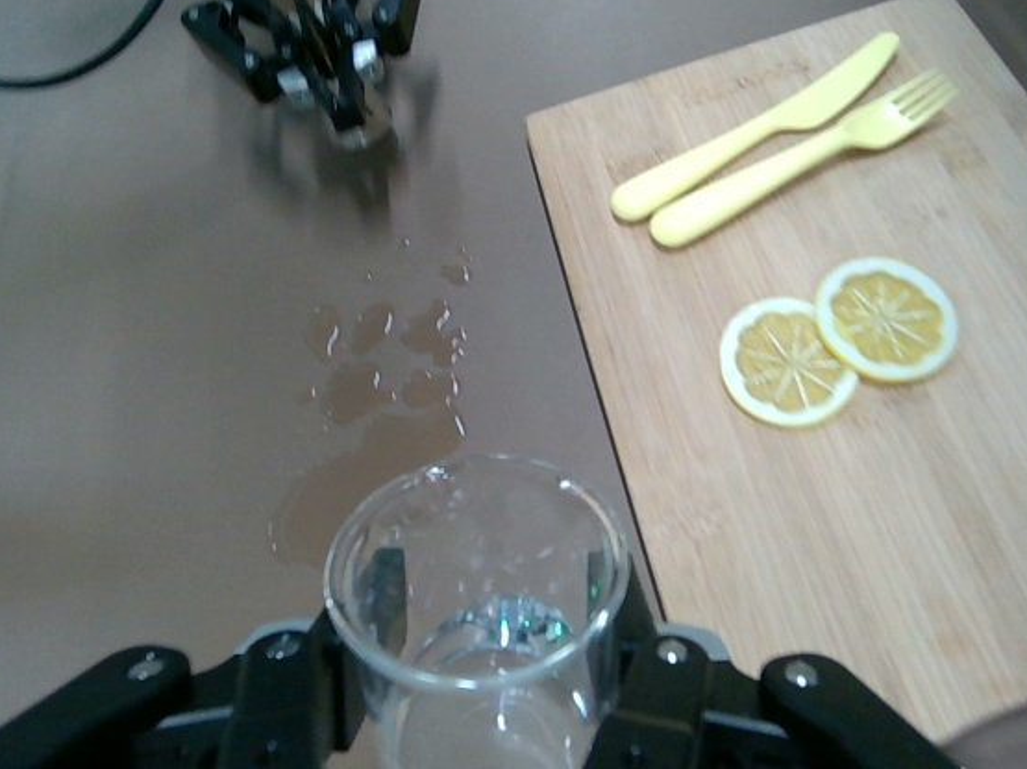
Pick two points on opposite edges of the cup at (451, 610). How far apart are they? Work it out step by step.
Actual size: about 5.2 cm
Edge pixels: (326, 610), (618, 610)
Size in pixels = 618 - 326 = 292 px
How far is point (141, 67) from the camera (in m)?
0.51
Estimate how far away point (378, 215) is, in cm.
40.9
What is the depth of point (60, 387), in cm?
40.1
